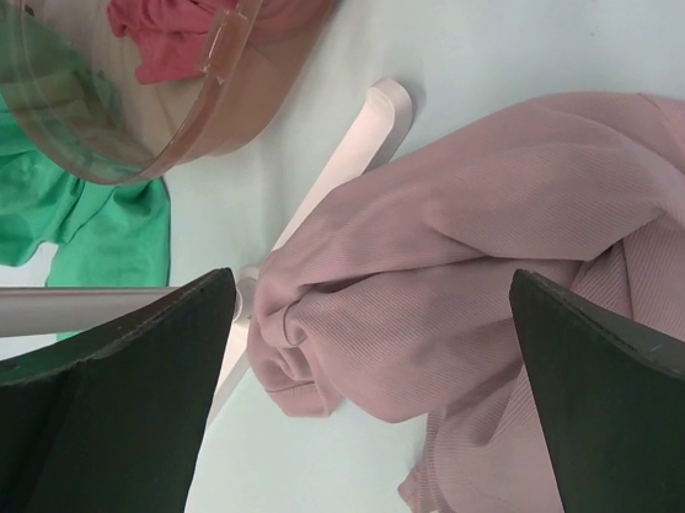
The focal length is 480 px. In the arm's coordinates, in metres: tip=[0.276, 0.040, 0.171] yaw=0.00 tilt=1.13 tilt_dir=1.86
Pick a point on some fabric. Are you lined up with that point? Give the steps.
Fabric: at (614, 196)
Spot straight below the gripper: (479, 282)
Offset right in the picture ≈ 0.062 m
Offset up in the picture ≈ 0.035 m
Picture right, in the arm's axes = (cos(yaw), sin(yaw)) = (cos(0.00), sin(0.00)) = (1.000, 0.000)
Picture up, in the arm's axes = (-sin(yaw), cos(yaw)) = (0.000, 1.000)
Move = offset right * picture right + offset up * picture up = 0.062 * (1.000, 0.000) + 0.035 * (0.000, 1.000) = (0.062, 0.035) m
Target = tip + move = (0.276, 0.040) + (0.062, 0.035) = (0.338, 0.075) m
Distance to move = sqrt(0.062^2 + 0.035^2) = 0.071 m
Lined up (within 0.02 m)? 0.071 >= 0.02, so no
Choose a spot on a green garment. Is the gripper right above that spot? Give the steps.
Green garment: at (108, 230)
Spot straight below the gripper: (479, 282)
Offset right in the picture ≈ -0.352 m
Offset up in the picture ≈ 0.054 m
Picture right, in the arm's axes = (cos(yaw), sin(yaw)) = (cos(0.00), sin(0.00)) = (1.000, 0.000)
Picture up, in the arm's axes = (-sin(yaw), cos(yaw)) = (0.000, 1.000)
Move = offset right * picture right + offset up * picture up = -0.352 * (1.000, 0.000) + 0.054 * (0.000, 1.000) = (-0.352, 0.054) m
Target = tip + move = (0.276, 0.040) + (-0.352, 0.054) = (-0.076, 0.094) m
Distance to move = sqrt((-0.352)^2 + 0.054^2) = 0.356 m
Lined up (within 0.02 m)? 0.356 >= 0.02, so no
